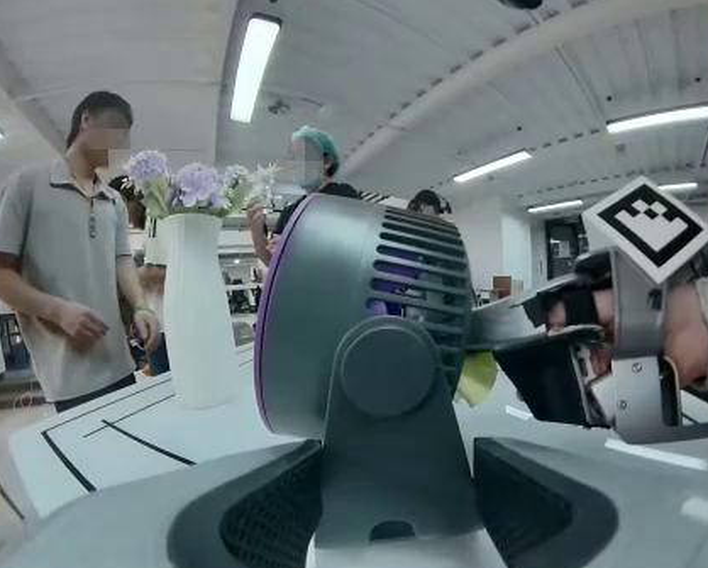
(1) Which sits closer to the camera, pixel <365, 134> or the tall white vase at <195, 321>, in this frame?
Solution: The tall white vase at <195, 321>
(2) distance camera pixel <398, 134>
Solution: 2.95 metres
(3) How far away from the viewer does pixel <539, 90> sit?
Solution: 1.92 metres
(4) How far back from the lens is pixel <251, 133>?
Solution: 2.97 metres
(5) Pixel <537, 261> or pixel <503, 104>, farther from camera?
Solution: Pixel <537, 261>
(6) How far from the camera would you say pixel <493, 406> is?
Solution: 0.23 metres
